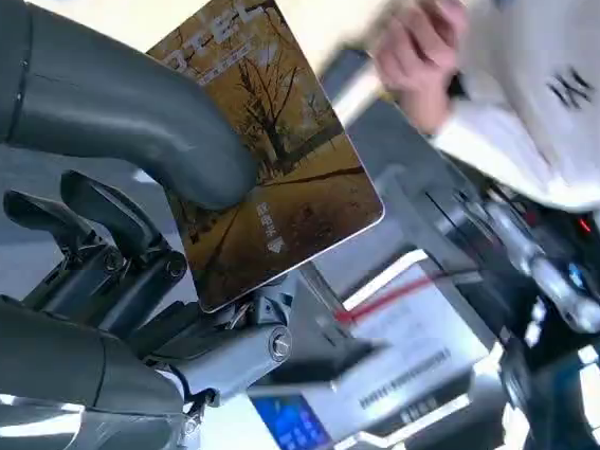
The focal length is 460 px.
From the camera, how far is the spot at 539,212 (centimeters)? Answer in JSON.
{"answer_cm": 199.9}
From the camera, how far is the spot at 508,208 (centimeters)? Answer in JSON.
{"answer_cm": 201.6}
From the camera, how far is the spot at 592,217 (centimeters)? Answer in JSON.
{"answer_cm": 179.2}
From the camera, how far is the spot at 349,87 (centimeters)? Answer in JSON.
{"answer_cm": 54.6}
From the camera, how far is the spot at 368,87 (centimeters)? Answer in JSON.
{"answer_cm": 59.3}
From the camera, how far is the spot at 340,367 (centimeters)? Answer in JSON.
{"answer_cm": 139.5}
